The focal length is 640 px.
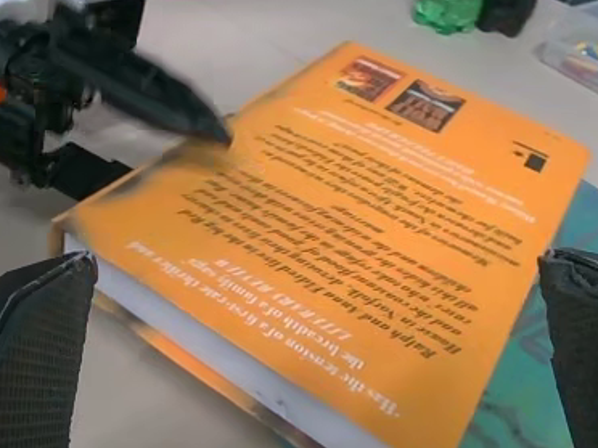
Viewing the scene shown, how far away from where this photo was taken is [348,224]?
26.7 centimetres

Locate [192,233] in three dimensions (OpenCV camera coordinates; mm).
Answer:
(-42, 4, 247)

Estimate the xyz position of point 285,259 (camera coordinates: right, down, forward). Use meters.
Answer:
(-0.005, 0.014, 0.246)

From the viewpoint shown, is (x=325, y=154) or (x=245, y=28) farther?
(x=245, y=28)

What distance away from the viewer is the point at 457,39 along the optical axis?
578 millimetres

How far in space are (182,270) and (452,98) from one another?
20.4cm

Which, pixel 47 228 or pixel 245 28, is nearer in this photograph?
pixel 47 228

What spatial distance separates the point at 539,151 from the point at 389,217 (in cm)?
11.5

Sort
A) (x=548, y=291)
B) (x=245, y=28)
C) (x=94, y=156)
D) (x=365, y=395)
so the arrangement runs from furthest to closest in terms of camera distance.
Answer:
1. (x=245, y=28)
2. (x=94, y=156)
3. (x=365, y=395)
4. (x=548, y=291)

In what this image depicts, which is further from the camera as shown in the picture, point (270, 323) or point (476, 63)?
point (476, 63)

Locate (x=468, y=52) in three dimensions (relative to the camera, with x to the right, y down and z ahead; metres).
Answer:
(0.152, -0.155, 0.566)

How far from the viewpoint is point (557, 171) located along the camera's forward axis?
328 mm

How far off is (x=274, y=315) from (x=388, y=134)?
0.14 m

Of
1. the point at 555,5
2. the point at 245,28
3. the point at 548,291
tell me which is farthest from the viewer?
the point at 555,5

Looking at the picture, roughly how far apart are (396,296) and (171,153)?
11.7 centimetres

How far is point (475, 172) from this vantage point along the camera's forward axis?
1.029ft

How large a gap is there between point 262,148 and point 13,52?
4.58 inches

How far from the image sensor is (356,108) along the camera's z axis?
337mm

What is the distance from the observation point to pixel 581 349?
0.09 m

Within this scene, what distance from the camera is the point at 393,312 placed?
0.24 metres

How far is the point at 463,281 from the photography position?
255 mm

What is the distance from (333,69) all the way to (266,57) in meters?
0.14

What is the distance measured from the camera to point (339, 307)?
9.21 inches
